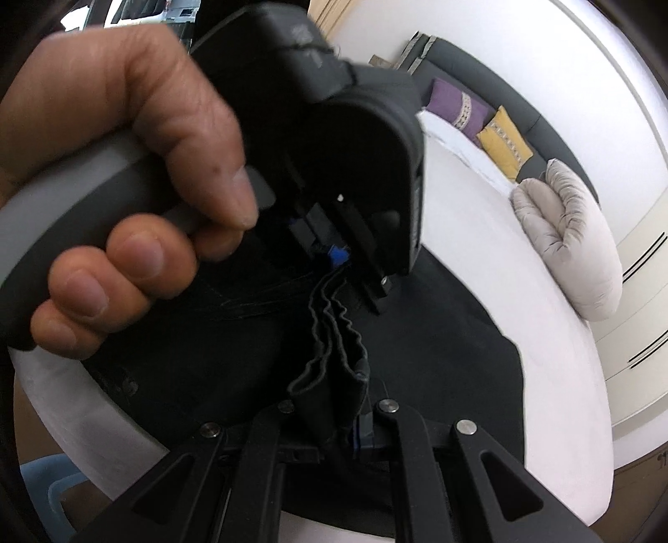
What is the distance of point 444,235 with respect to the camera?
396mm

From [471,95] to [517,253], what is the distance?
1356 mm

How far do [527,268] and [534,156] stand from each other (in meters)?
1.31

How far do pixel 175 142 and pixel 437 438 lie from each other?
0.11 m

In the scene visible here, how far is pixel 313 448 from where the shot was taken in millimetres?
67

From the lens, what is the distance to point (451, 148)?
42.48 inches

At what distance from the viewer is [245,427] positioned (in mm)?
73

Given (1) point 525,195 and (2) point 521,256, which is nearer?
(2) point 521,256

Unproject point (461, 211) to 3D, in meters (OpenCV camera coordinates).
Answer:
(0.295, -0.171, 0.528)

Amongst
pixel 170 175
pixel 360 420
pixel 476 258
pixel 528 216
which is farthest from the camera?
pixel 528 216

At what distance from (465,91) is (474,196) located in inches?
46.55

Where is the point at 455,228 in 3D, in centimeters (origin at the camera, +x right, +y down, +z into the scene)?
(22.8, -10.9, 44.0)

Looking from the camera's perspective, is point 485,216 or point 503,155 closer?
point 485,216

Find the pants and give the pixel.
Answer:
(439,355)

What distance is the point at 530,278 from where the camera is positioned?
1.793 ft

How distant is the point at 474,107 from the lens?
1.12 m

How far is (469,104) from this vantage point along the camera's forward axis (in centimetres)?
111.2

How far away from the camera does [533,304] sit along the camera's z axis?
453 mm
